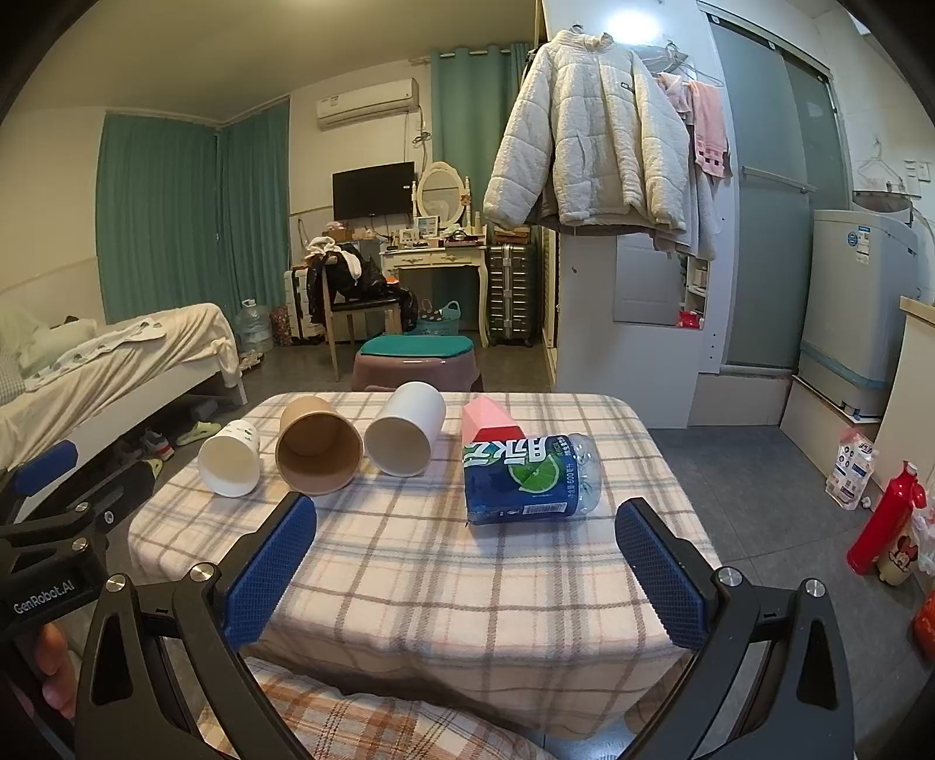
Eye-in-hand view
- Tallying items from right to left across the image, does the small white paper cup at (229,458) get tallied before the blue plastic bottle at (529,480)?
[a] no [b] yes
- a
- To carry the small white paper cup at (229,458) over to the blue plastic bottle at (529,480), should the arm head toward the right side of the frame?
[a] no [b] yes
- b
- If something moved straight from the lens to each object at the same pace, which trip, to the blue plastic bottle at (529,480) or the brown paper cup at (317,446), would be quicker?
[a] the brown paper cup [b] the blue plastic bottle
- b
